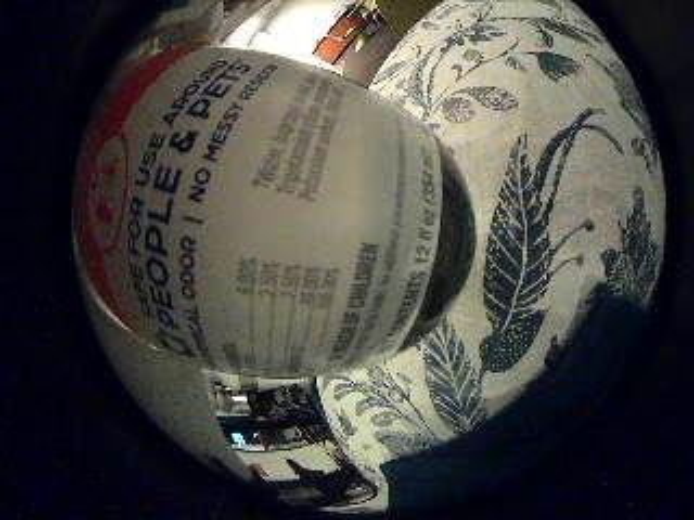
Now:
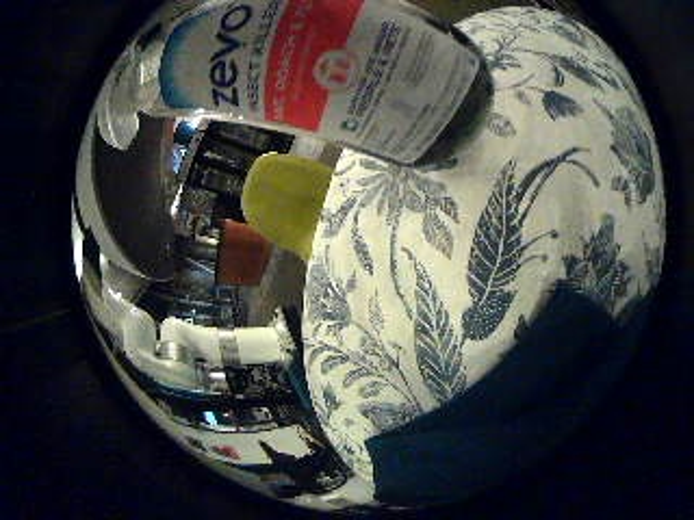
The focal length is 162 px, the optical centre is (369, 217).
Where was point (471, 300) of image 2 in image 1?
[491, 326]
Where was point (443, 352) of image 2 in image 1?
[458, 386]
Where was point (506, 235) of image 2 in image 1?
[529, 237]
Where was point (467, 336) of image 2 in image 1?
[487, 369]
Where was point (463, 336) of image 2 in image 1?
[481, 369]
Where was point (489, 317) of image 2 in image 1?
[513, 345]
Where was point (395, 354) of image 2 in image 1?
[405, 386]
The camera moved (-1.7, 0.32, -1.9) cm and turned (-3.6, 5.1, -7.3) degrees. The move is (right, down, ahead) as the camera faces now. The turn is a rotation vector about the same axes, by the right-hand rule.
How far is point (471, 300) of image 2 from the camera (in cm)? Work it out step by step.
In image 1: (491, 326)
Lens distortion: too large to triangulate
Depth ≈ 8.0 cm
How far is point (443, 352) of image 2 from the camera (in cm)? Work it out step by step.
In image 1: (458, 386)
Lens distortion: too large to triangulate
Depth ≈ 8.0 cm
